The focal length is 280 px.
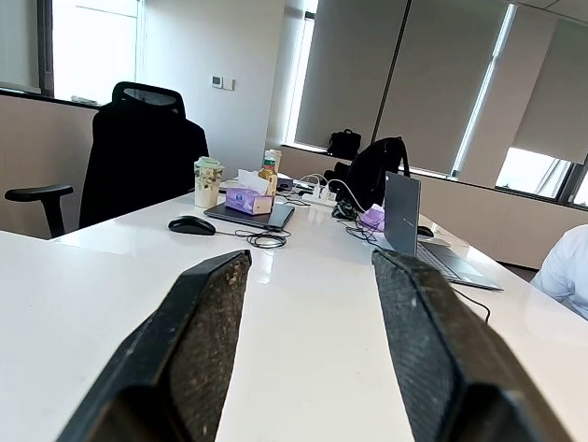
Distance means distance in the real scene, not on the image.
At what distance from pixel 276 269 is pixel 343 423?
13.53 inches

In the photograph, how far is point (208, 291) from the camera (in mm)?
69

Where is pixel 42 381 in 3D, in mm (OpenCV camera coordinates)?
(-233, 149, 260)

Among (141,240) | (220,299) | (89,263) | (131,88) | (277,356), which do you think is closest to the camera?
(220,299)

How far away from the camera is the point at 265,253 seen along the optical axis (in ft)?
2.156

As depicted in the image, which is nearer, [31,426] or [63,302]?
[31,426]

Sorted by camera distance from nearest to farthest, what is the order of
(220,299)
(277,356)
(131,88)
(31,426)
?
1. (220,299)
2. (31,426)
3. (277,356)
4. (131,88)

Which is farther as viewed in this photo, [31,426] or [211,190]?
[211,190]

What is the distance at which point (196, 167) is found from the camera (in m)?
0.889

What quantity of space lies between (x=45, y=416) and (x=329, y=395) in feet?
0.847

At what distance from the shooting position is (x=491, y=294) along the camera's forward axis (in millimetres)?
678

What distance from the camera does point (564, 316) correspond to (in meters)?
0.631

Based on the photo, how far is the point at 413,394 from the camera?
0.065 metres

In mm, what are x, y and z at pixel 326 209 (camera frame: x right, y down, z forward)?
(147, -49, 1278)

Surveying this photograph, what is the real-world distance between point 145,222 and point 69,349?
0.438 meters

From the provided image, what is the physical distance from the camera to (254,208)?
884 millimetres

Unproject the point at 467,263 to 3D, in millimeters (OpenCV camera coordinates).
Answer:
(546, 133, 870)

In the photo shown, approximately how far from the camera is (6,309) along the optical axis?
33.8 cm

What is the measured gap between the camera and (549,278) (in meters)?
0.829

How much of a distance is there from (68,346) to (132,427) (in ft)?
1.147

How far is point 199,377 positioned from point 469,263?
39.70 inches

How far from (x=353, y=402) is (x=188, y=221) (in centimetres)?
54.6

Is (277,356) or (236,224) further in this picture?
(236,224)
